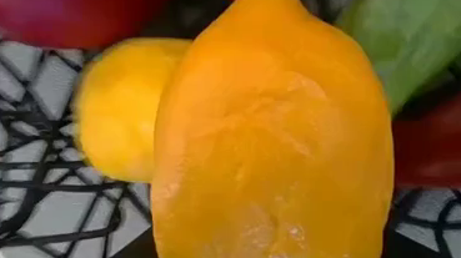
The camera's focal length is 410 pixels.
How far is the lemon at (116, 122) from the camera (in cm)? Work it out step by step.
True size ≈ 4.5 cm
Edge pixels: (101, 173), (142, 39)
Apparent size = sqrt((142 - 101)^2 + (173 - 39)^2) = 140 px
Depth = focal length * true size / apparent size = 410 * 4.5 / 140 = 13.2 cm
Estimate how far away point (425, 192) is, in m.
0.14
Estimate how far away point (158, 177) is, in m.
0.07
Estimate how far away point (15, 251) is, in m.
0.22
